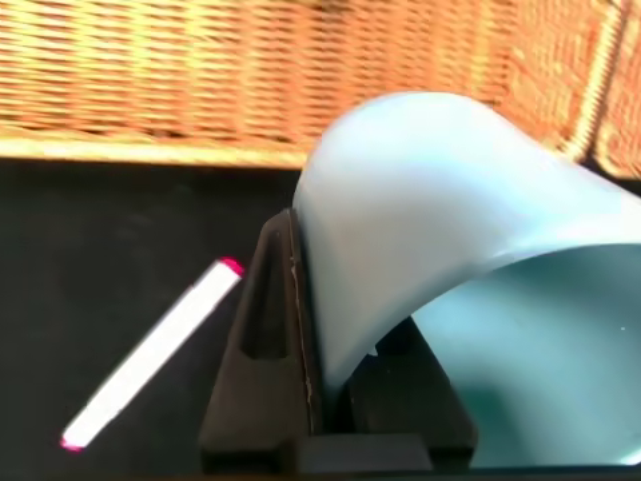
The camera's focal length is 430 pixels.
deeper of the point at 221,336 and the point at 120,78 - The point at 221,336
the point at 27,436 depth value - 24.4 cm
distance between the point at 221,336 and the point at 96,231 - 10.0 cm
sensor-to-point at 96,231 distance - 23.4 cm
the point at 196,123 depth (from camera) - 23.4 cm
